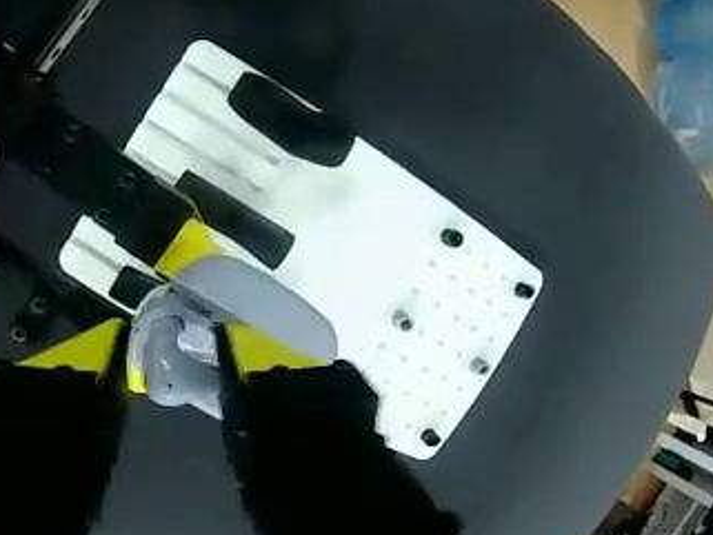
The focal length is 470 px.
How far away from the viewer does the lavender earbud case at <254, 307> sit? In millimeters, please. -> Close to 112 mm.
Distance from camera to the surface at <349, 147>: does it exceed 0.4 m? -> No.
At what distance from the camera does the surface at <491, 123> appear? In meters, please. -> It's about 0.312 m away.
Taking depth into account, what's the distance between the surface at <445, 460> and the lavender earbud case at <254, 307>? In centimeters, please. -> approx 30.4 cm
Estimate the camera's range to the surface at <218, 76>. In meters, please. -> The camera is 0.237 m from the surface at <218, 76>.
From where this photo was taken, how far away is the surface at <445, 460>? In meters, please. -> 0.356 m or so.
